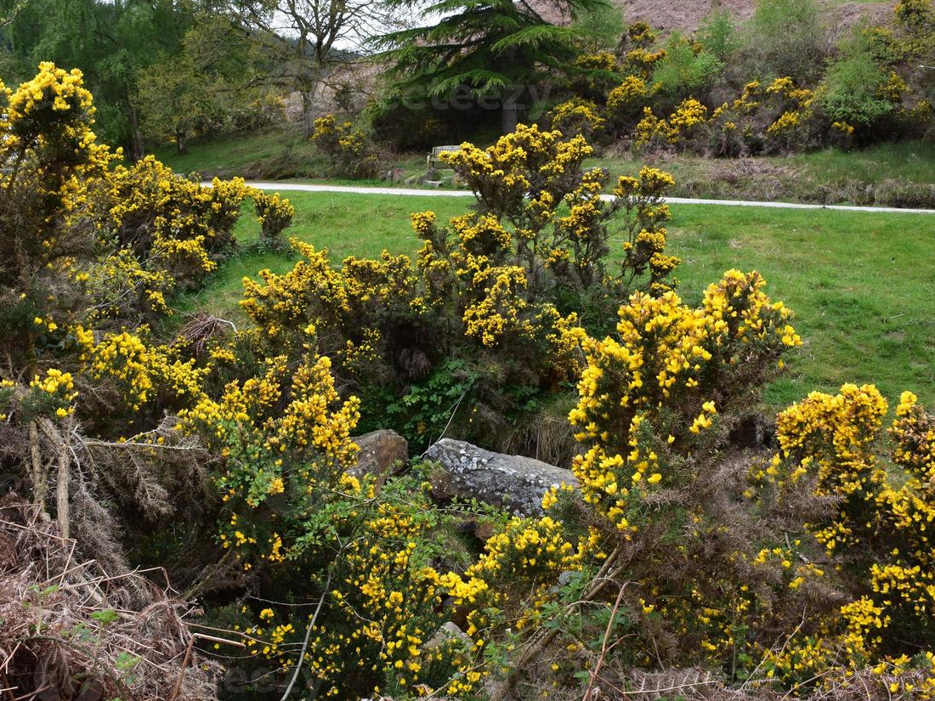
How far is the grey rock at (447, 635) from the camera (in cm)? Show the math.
Edges: (422, 647), (472, 642)
Real size ≈ 28.4 cm
Apparent size = √((472 − 422)² + (647 − 642)²) = 50 px
Focal length ≈ 710 px
Depth = focal length × real size ÷ apparent size = 710 × 28.4 ÷ 50 = 403.3 cm
